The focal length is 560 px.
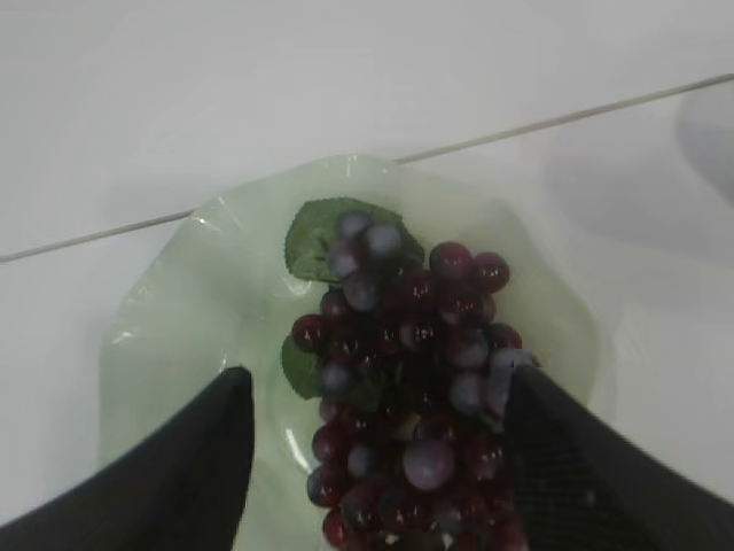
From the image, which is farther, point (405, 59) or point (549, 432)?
point (405, 59)

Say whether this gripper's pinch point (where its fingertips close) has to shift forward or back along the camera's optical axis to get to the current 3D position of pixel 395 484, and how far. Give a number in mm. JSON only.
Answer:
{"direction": "forward", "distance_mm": 89}

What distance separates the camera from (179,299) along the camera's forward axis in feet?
0.882

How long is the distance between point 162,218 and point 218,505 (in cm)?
26.6

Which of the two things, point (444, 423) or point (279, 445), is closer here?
point (444, 423)

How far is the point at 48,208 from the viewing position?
348 millimetres

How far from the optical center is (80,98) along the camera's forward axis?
0.372 metres

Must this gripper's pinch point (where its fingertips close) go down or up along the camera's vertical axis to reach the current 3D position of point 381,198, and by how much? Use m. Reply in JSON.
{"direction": "up", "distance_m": 0.060}

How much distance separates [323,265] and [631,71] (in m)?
0.218

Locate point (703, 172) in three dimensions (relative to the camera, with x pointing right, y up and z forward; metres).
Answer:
(0.181, 0.045, 0.306)

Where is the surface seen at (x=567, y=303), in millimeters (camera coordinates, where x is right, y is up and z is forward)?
(102, -24, 289)

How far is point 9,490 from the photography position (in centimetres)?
29.2

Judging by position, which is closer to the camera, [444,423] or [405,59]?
[444,423]

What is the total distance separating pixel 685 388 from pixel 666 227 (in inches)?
3.25

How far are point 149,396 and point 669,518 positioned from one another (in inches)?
9.41

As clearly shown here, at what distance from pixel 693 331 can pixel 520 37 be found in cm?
19.7

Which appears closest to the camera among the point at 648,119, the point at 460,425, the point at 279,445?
the point at 460,425

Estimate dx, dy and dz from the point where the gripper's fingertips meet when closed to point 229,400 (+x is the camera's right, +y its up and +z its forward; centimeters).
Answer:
(-2.7, 0.6, -2.0)

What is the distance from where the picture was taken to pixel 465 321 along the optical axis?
0.229 m

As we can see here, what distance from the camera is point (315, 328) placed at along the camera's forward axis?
24.7cm

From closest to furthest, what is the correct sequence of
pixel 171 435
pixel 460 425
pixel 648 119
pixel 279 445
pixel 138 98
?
pixel 171 435 < pixel 460 425 < pixel 279 445 < pixel 648 119 < pixel 138 98

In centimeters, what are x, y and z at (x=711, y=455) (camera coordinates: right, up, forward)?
(15.7, -9.0, 25.9)

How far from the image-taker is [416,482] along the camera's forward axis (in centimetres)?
19.2

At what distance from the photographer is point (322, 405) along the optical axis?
255mm

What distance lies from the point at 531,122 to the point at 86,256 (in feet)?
0.890

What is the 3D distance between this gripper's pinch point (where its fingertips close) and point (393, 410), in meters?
0.123

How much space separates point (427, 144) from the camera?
0.331 metres
